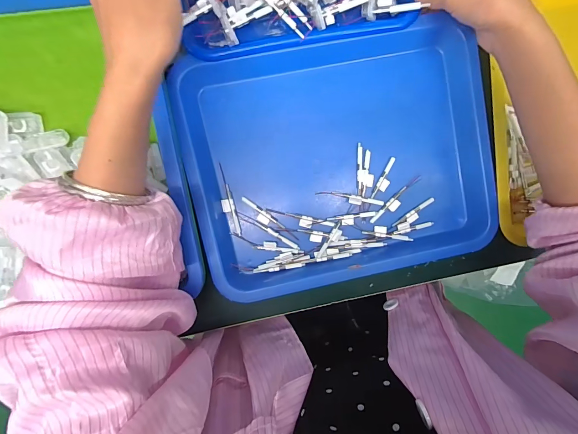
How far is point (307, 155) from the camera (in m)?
0.332
